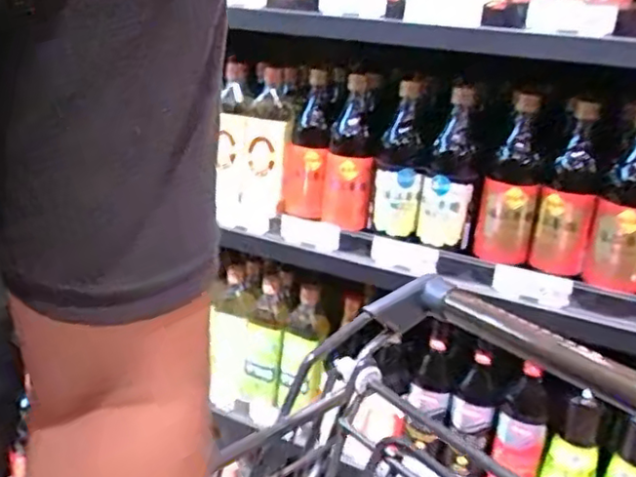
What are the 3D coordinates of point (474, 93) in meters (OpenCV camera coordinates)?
(0.205, -0.191, 0.842)

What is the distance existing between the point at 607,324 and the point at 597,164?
190mm

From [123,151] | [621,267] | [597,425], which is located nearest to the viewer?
[123,151]

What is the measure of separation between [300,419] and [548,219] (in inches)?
17.43

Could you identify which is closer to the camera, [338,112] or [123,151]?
[123,151]

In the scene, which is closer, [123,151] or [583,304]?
[123,151]

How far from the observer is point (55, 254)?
22.1 centimetres

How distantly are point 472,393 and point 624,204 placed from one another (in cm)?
33.0

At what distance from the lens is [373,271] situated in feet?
2.95

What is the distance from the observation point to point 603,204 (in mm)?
758

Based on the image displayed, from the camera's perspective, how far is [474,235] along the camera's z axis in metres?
0.85

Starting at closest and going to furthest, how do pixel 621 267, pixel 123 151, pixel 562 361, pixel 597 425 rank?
pixel 123 151 < pixel 562 361 < pixel 621 267 < pixel 597 425

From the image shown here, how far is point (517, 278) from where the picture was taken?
0.83 metres

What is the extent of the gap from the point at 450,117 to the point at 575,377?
1.444ft

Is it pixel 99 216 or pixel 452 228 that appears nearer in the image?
pixel 99 216

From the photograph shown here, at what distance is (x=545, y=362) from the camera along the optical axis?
483 mm

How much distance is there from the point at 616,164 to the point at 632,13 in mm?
169

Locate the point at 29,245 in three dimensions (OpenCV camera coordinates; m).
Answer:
(-0.102, 0.002, 0.222)

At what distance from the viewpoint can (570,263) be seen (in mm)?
801

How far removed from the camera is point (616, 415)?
81.6 centimetres

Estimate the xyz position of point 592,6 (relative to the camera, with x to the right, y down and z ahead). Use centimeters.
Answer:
(28.9, -24.5, 67.9)

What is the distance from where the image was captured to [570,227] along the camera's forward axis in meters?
0.79

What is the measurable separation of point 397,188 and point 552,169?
194 mm
